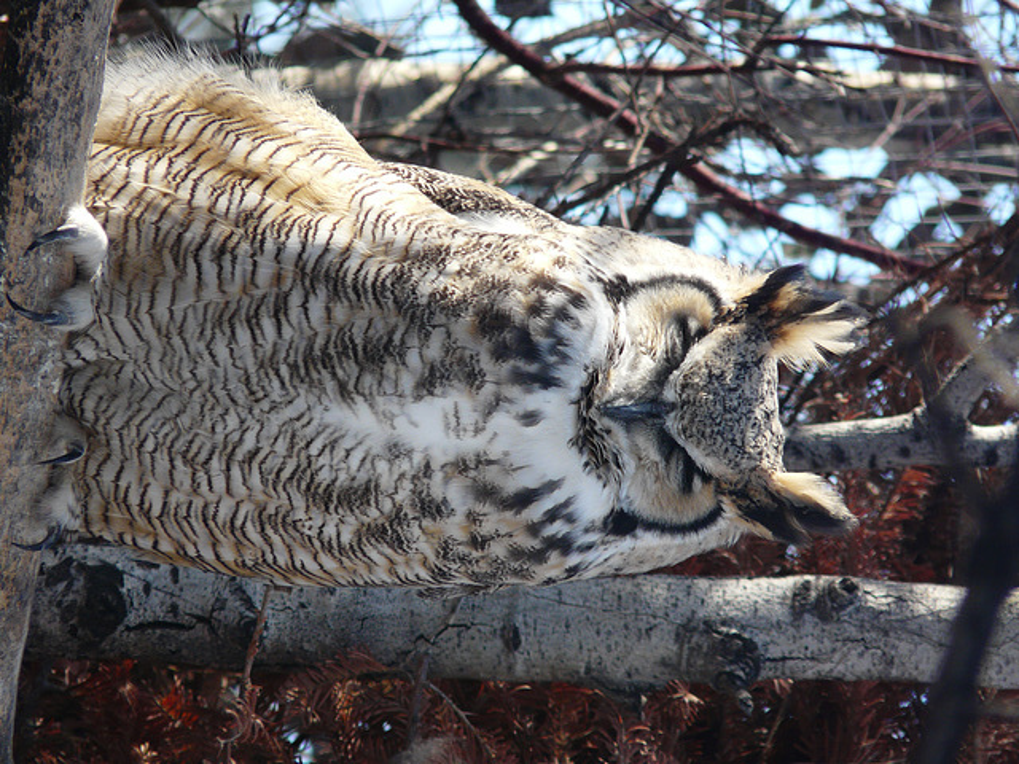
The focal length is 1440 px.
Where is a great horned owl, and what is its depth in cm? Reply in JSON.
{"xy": [408, 360], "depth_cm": 78.5}
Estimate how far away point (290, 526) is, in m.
0.819
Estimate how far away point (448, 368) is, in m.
0.782
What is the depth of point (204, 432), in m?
0.819
